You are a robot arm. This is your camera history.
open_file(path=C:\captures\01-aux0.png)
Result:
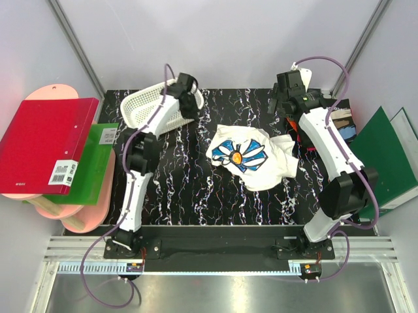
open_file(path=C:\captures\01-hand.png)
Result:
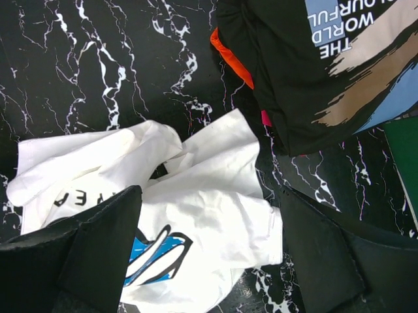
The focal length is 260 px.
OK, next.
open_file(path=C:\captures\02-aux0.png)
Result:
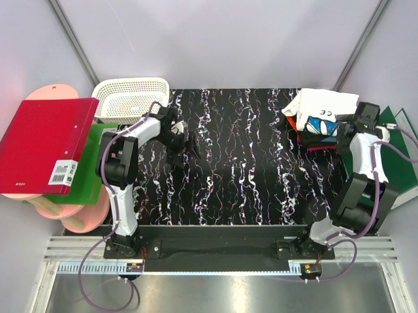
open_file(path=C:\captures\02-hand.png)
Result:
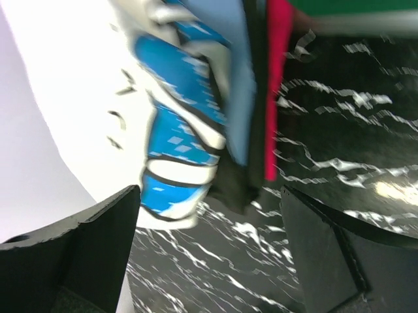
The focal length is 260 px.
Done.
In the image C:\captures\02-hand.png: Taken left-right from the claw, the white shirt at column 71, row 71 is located 12 centimeters left.
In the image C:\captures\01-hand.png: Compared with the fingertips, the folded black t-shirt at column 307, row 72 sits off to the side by 11 centimeters right.
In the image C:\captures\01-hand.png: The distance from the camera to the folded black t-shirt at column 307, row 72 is 29 centimeters.
